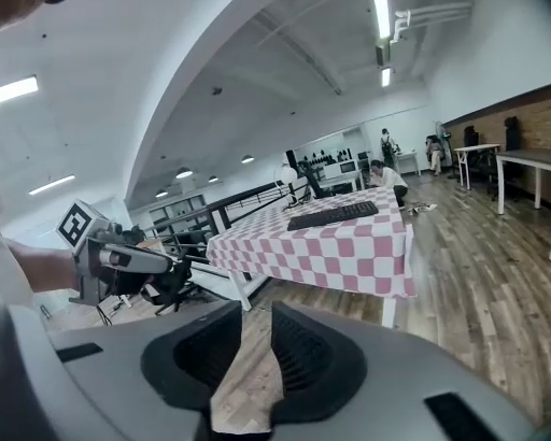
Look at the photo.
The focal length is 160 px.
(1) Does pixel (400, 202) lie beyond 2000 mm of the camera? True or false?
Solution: True.
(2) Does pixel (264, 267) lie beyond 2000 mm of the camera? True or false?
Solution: False.
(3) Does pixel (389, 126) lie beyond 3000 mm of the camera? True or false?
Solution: True.
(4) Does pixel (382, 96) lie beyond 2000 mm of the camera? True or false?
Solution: True.
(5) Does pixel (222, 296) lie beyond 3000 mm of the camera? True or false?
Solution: False.
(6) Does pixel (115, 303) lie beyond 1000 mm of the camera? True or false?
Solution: True.
